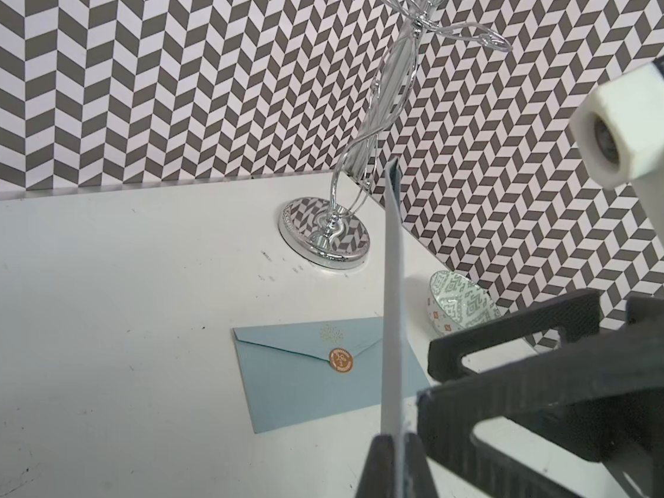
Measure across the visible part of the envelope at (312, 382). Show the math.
Physical span ≈ 10.5 cm
Edges: (307, 322), (316, 418)
Span in pixels = √((316 - 307)² + (418 - 322)²) = 96 px
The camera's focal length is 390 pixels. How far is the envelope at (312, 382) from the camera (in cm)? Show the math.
Depth = focal length · physical span / span in pixels = 390 · 10.5 / 96 = 42.7 cm
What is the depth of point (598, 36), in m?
0.59
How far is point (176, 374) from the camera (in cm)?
36.3
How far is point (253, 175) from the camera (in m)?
0.69
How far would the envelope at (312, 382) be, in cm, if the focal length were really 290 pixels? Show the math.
Depth = focal length · physical span / span in pixels = 290 · 10.5 / 96 = 31.7 cm
